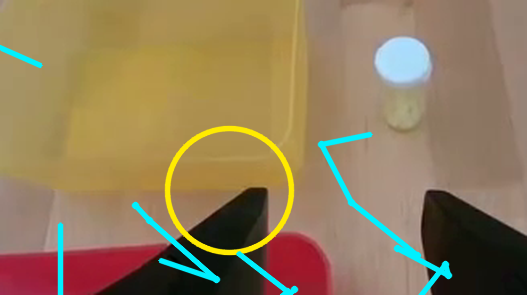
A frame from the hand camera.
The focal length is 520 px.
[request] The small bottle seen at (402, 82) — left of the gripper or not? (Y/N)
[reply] N
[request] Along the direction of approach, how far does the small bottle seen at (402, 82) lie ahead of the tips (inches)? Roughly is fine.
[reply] about 6 in
